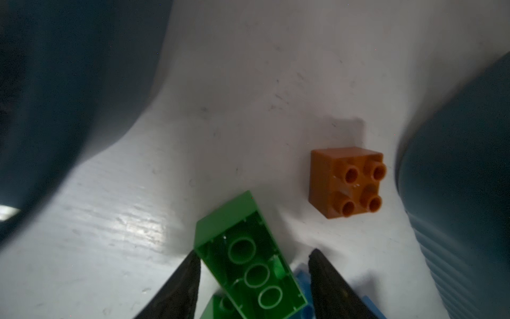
left or right: which way does the green brick near column 236, row 247 go to reach the brown lego near column 348, row 172? -> right
Within the camera frame, is the brown lego near column 348, row 172 situated up or down from the green brick near column 236, row 247? -> up
